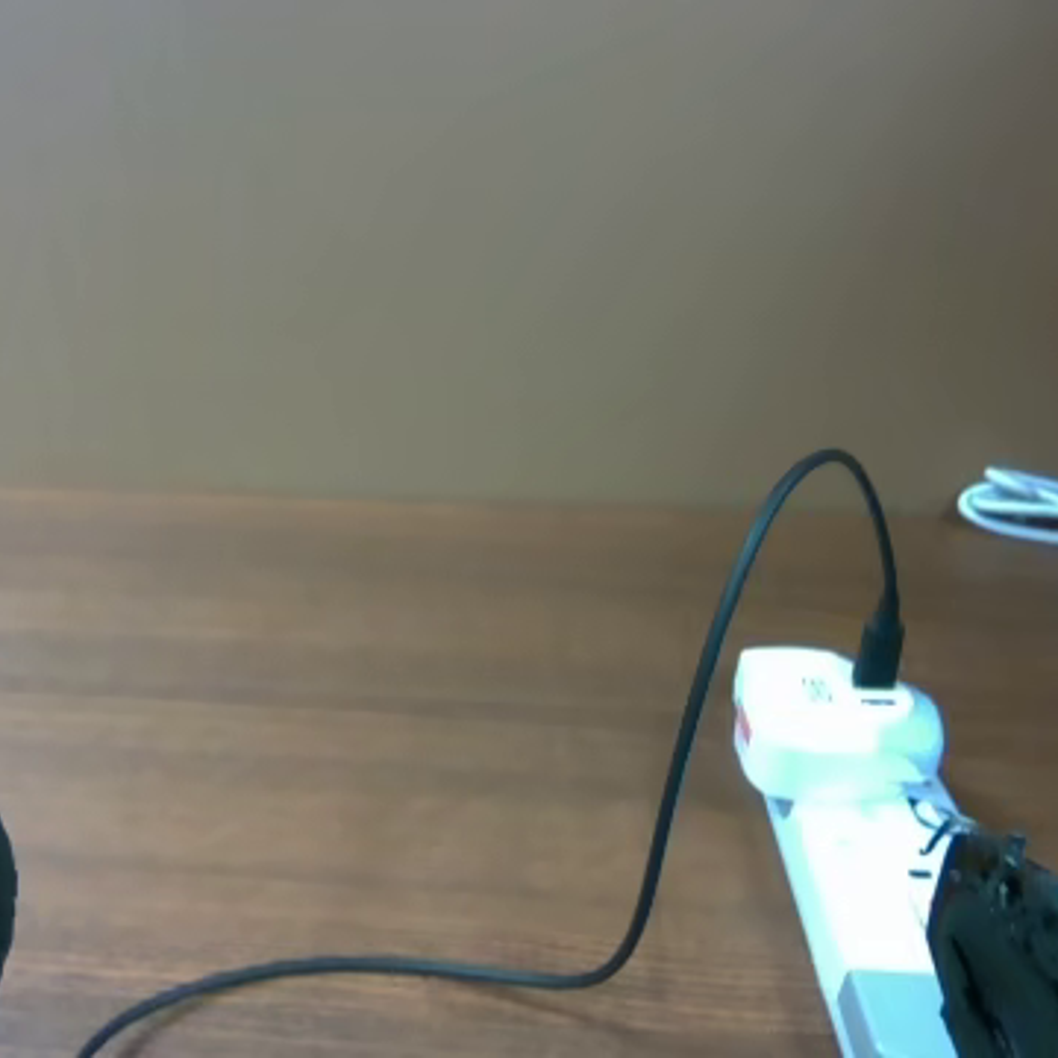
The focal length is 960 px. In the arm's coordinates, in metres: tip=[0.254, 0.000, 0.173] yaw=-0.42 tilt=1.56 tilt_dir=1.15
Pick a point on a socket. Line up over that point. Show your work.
Socket: pixel (856, 824)
Where the gripper would land: below the image
Offset right in the image ≈ 0.135 m
Offset up in the image ≈ 0.187 m
Image right, in the arm's axes = (cos(yaw), sin(yaw)) = (cos(-0.42), sin(-0.42)) = (0.913, -0.408)
Image up, in the arm's axes = (-sin(yaw), cos(yaw)) = (0.408, 0.913)
Move = offset right * image right + offset up * image up = 0.135 * (0.913, -0.408) + 0.187 * (0.408, 0.913) = (0.200, 0.116) m
Goal = tip + move = (0.254, 0.000) + (0.200, 0.116) = (0.454, 0.116) m
Length of the move = sqrt(0.200^2 + 0.116^2) = 0.231 m
Lined up already (within 0.02 m)? 0.231 >= 0.02, so no
